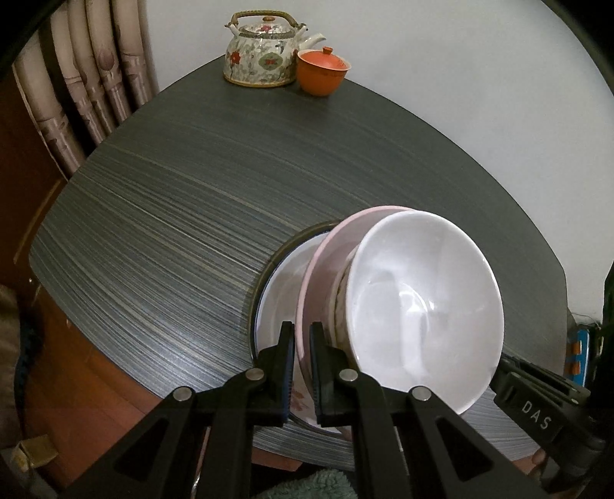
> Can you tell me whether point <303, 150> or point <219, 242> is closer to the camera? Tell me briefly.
Point <219, 242>, by the look of it.
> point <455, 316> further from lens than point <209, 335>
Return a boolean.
False
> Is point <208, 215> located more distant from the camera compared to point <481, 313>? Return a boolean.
True
